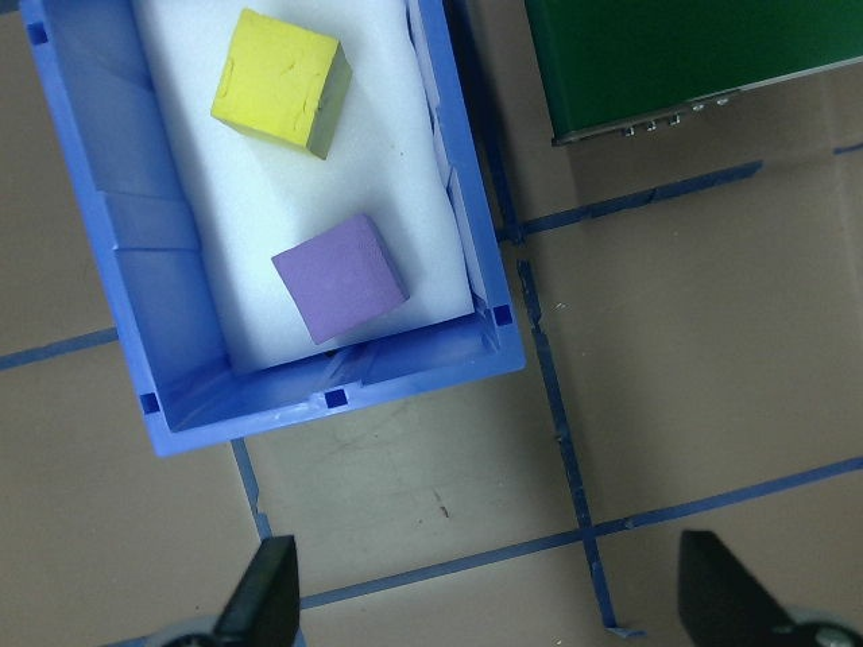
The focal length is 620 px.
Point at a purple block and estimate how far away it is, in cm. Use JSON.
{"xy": [340, 279], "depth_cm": 36.5}
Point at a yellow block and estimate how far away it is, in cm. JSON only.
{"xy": [278, 84], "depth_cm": 34.9}
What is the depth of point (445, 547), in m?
0.482
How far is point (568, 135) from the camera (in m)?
0.375
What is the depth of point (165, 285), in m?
0.360
